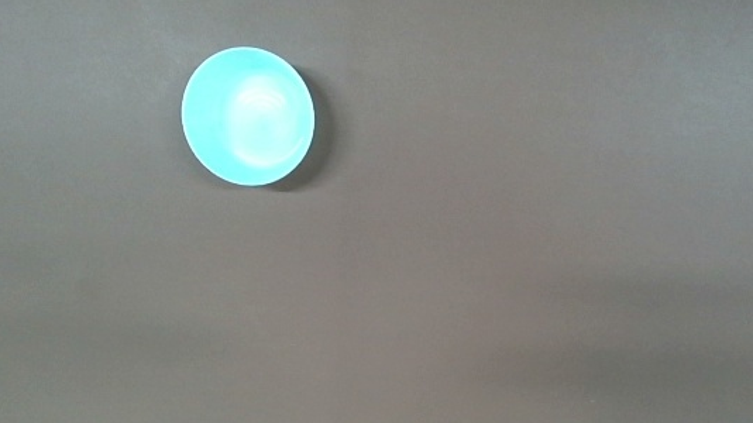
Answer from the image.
Exceeds 6 inches in width: the blue bowl? Return a boolean.
Answer: false
At what distance from the camera does the blue bowl appear? No need to be exact. Reply in plain English.
Answer: It's 20 inches away.
